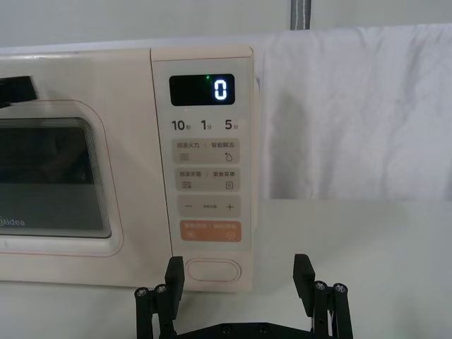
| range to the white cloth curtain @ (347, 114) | 548mm. |
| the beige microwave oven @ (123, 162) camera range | 254mm. |
